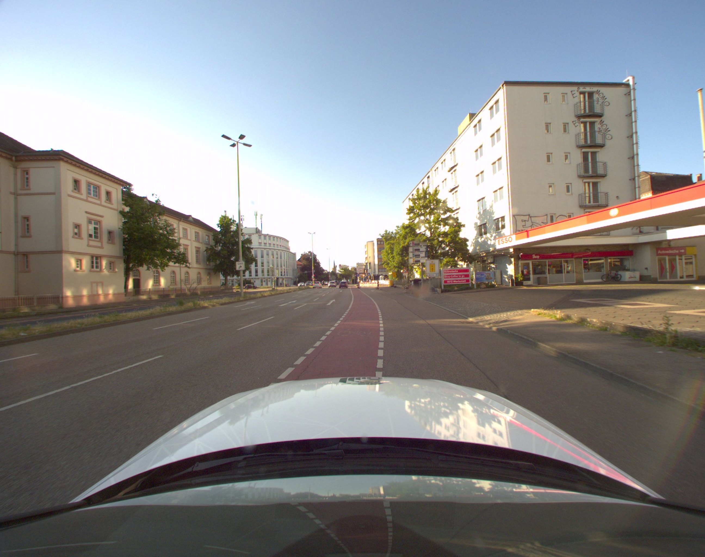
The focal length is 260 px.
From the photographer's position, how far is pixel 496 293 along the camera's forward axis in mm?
19130

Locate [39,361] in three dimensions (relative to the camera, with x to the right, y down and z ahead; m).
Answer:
(-6.61, 1.74, 5.48)

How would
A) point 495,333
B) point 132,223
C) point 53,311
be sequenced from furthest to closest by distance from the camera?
point 132,223, point 53,311, point 495,333

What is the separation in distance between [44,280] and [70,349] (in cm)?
2485

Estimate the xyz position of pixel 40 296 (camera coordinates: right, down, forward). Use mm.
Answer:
(-26713, 1606, 22252)

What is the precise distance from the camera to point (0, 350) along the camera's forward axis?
6.43 metres

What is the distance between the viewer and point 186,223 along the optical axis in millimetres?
46180

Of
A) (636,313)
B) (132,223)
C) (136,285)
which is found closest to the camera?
(636,313)

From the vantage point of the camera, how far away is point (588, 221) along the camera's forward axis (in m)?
14.9

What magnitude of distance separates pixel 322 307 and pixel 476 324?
857 cm

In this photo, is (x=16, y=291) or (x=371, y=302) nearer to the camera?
(x=371, y=302)

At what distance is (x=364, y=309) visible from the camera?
45.5 feet

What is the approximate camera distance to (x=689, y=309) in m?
8.31

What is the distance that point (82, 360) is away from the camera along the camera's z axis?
18.1ft

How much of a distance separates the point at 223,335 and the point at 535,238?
20669 mm

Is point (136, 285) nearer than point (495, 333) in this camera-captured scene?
No

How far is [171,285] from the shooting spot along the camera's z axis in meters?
41.7

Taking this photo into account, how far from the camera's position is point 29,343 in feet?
23.8

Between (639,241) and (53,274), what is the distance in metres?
51.0

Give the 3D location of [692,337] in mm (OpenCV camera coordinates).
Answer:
(5848, 1039, 4604)

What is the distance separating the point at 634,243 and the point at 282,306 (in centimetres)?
3205

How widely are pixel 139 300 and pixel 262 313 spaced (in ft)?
87.8

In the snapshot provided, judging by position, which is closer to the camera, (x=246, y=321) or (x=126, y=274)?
(x=246, y=321)
